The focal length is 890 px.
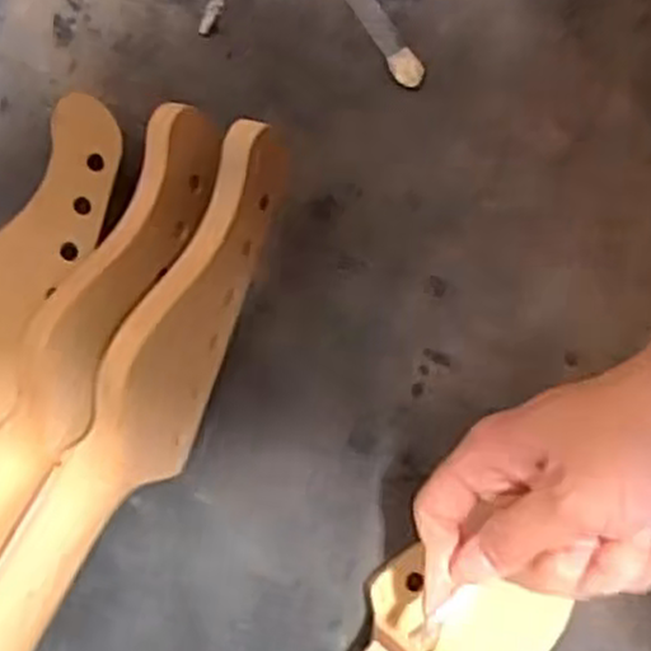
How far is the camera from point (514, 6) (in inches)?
20.50

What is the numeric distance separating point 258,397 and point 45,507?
0.12m

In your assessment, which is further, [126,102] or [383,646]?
[126,102]

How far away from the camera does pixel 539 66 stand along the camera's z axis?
1.701 feet

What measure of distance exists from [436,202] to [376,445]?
0.14m

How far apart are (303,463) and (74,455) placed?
0.390ft

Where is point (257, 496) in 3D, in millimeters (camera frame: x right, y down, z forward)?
(-35, 85, 460)

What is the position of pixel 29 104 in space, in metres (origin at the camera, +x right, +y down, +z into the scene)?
(-0.164, -0.122, 0.470)

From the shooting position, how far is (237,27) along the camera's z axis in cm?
49.1

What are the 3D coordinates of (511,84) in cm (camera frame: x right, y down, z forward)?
(10.5, -13.8, 51.4)

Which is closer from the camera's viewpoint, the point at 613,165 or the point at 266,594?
the point at 266,594

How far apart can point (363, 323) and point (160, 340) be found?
0.13 m

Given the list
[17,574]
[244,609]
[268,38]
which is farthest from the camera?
[268,38]

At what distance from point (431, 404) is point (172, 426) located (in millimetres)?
137

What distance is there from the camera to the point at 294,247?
0.48 m

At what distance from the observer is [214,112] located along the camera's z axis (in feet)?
1.60

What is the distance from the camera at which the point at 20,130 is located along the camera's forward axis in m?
0.47

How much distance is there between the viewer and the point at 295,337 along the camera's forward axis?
0.48m

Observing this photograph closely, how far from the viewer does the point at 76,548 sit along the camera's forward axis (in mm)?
414

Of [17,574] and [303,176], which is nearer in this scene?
[17,574]

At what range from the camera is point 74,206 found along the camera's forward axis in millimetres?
441

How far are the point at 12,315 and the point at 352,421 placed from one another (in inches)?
7.15

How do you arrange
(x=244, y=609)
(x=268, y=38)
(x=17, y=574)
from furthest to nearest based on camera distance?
(x=268, y=38) → (x=244, y=609) → (x=17, y=574)
